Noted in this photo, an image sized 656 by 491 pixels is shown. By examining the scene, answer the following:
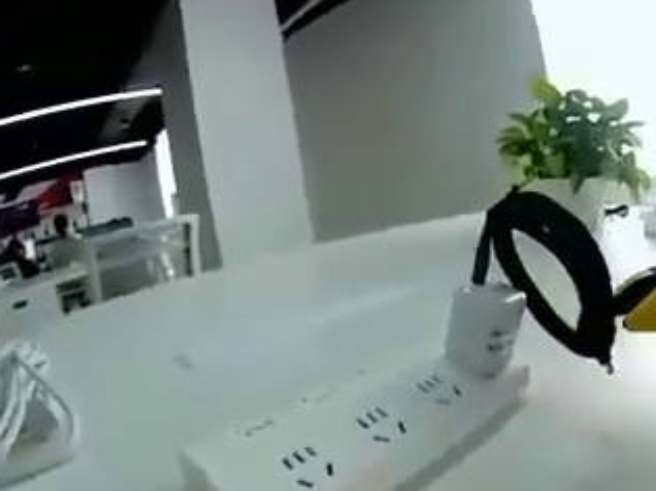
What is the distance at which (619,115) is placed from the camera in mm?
788

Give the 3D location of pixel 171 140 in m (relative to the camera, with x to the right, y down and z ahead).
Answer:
(-1.043, -0.751, 2.837)

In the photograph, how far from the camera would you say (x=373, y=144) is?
3239mm

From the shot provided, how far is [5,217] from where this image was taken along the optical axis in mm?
4299

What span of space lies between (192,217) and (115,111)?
167.09 inches

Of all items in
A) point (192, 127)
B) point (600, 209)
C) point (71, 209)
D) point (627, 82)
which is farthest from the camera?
point (71, 209)

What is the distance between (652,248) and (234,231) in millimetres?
2321

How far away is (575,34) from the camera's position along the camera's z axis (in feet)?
6.115

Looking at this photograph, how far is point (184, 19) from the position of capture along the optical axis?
239.8 cm

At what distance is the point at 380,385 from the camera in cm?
23.6

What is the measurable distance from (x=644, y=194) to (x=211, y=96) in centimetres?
234.6

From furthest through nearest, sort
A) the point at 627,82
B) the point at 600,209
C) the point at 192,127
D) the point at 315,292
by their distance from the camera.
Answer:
the point at 192,127 > the point at 627,82 > the point at 600,209 > the point at 315,292

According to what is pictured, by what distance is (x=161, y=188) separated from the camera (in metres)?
5.415

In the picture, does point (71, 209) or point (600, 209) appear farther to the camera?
point (71, 209)

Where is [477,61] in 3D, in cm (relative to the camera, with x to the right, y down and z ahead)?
(88.4, -113.8, 238.9)

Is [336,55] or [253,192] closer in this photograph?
[253,192]

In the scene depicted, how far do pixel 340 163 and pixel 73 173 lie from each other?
3.675 metres

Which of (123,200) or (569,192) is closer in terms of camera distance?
(569,192)

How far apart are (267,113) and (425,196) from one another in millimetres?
1174

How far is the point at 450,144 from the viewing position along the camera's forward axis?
268.3cm

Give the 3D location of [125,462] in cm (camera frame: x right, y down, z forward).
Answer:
(-12.6, 13.0, 22.9)

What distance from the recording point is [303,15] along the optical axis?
3.413m

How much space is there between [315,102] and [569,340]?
12.187ft
